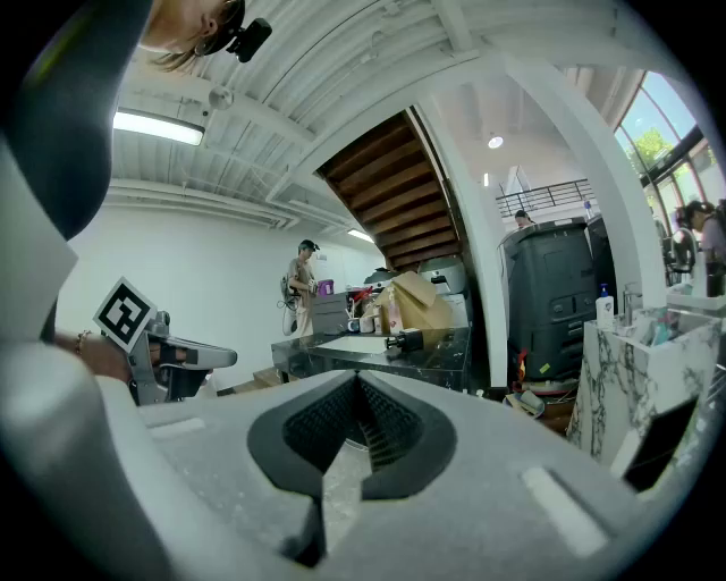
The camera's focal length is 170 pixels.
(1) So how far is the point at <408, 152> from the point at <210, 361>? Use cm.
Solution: 219
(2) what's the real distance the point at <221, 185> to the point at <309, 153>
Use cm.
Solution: 143
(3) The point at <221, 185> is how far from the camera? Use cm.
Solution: 178
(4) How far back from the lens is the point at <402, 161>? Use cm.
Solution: 166
